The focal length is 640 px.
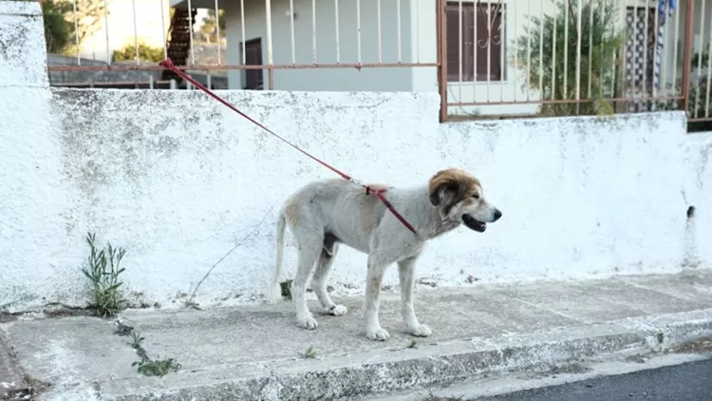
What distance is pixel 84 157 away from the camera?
4871mm

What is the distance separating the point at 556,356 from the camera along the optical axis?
15.4 ft

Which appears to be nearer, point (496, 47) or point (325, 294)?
point (325, 294)

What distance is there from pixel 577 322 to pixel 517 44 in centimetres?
352

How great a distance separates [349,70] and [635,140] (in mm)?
6170

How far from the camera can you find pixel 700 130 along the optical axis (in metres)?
8.02

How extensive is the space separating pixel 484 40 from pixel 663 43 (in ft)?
7.63

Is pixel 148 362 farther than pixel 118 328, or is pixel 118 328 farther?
pixel 118 328

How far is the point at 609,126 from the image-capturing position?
6.75m

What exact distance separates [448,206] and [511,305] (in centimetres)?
179

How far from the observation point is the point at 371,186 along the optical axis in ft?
15.5

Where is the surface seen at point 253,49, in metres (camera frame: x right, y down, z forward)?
(-2.41, -3.56, 15.22)

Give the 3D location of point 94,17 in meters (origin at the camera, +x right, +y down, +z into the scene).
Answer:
(-7.23, -5.05, 17.78)

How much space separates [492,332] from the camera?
4.84 meters

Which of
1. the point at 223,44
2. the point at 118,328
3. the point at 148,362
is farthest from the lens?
the point at 223,44

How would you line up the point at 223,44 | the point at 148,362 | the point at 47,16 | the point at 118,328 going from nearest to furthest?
1. the point at 148,362
2. the point at 118,328
3. the point at 47,16
4. the point at 223,44

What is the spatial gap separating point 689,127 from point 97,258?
707cm

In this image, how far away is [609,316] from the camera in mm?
5418

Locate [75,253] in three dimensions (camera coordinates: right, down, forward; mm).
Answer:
(-2132, 401, 4891)

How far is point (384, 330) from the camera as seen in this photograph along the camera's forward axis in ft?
15.2

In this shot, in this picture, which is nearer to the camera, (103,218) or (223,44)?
(103,218)

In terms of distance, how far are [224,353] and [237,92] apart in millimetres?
2193

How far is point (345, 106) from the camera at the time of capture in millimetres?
5664
